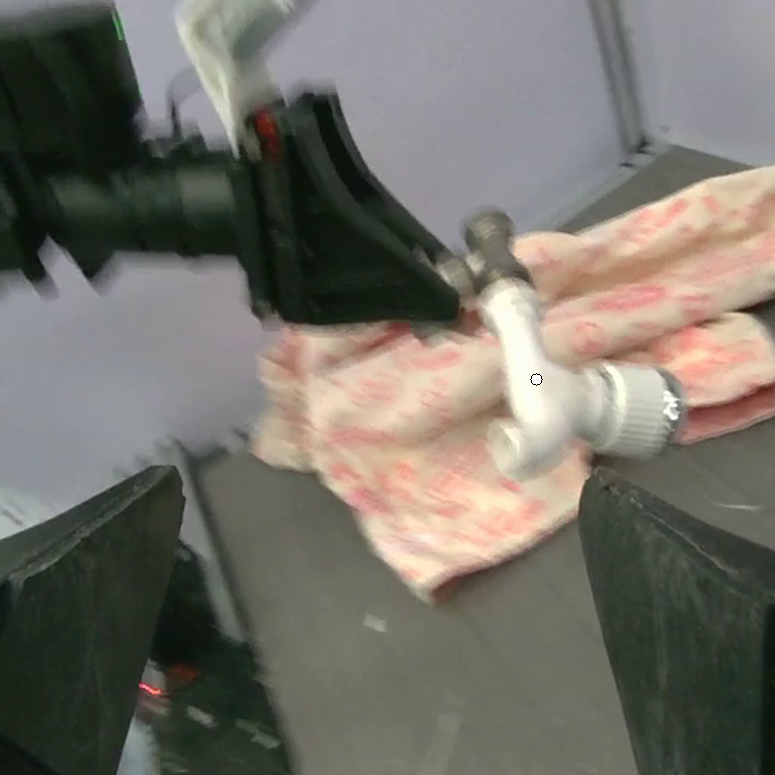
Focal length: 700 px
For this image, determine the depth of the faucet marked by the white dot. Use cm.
27 centimeters
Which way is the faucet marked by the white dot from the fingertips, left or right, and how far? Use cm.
right: 6 centimeters
